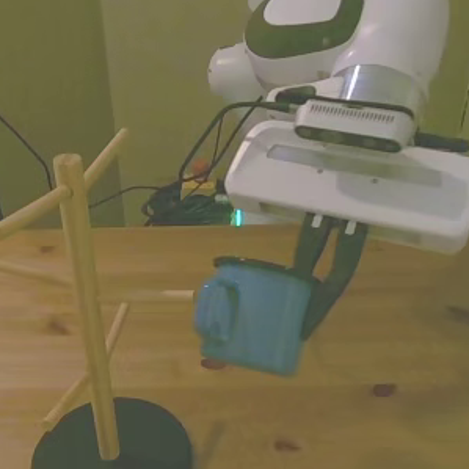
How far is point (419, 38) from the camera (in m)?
0.52
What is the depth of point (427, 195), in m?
0.48
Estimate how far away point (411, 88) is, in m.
0.51
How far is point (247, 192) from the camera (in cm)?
52.6
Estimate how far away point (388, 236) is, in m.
0.51
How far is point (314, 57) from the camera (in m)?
0.54
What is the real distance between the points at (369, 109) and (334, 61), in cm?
7.1
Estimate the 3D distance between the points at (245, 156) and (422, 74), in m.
0.16
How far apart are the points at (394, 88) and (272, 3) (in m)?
0.14
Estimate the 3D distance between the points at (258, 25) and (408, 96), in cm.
15.0
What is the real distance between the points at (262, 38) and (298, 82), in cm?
5.2
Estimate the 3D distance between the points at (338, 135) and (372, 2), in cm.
12.9
